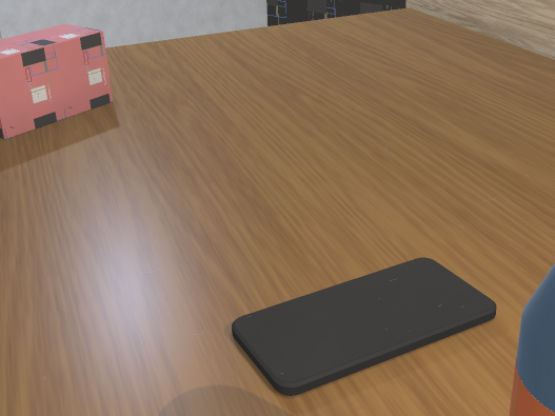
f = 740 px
The distance from the phone seen at <359, 323> to the box seen at <33, 79> is 0.461 meters.
From the camera's viewpoint, the farther of the box seen at <33, 79> and the phone seen at <359, 323> is the box.
Depth-wise, of point <433, 393> and point <531, 355>, the nearer is point <531, 355>.
